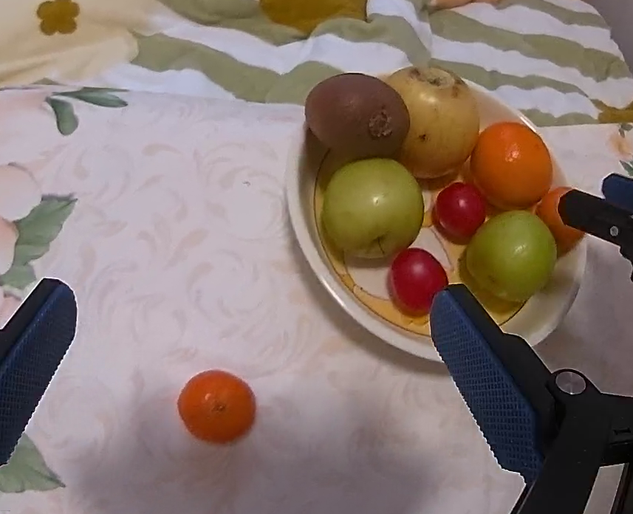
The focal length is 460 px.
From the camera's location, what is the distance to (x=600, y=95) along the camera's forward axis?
2.200 feet

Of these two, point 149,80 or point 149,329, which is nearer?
point 149,329

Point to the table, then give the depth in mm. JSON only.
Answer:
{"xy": [148, 208], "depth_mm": 255}

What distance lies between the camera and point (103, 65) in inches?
20.24

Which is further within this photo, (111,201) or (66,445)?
(111,201)

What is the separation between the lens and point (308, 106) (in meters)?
0.228

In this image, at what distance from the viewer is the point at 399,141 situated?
0.744ft

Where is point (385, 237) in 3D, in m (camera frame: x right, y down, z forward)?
(0.035, -0.009, 0.232)

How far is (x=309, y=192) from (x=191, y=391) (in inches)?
4.89

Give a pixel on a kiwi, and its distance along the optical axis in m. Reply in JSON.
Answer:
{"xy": [354, 115], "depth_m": 0.211}

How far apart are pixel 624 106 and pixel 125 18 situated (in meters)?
0.847

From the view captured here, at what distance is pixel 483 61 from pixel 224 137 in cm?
55.1

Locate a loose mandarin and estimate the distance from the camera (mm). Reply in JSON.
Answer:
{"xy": [216, 407], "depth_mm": 194}

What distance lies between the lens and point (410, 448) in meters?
0.229

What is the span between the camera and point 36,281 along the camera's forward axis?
0.223 metres

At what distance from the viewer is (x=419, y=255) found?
0.238 meters

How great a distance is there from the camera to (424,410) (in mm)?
239

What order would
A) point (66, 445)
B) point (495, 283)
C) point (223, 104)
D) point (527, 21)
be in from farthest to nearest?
point (527, 21)
point (223, 104)
point (495, 283)
point (66, 445)

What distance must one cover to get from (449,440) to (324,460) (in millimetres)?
70

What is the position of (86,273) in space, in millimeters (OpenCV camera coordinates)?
(-126, 14, 231)
